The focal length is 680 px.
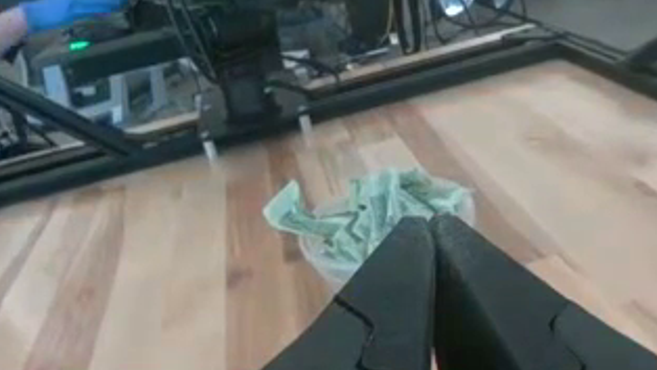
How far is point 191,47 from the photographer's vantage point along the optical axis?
701mm

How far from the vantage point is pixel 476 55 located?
2.588ft

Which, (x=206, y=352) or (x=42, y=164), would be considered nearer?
(x=206, y=352)

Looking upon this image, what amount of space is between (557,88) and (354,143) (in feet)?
0.706

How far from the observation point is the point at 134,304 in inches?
19.40

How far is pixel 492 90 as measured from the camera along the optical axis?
0.712 m

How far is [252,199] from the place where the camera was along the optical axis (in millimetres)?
606

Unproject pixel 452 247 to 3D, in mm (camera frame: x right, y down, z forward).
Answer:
(17, 8, 92)

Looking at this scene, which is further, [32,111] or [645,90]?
[32,111]

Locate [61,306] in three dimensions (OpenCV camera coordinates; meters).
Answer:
(-0.194, 0.088, 0.515)

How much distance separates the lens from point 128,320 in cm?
47.5

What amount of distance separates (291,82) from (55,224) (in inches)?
11.18

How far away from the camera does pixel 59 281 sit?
1.817ft

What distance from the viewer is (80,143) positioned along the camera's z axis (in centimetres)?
80.7

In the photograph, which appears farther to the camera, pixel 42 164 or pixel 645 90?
pixel 42 164

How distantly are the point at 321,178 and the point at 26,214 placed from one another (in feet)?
1.022

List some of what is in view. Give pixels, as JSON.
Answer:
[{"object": "sachets", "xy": [367, 210]}]
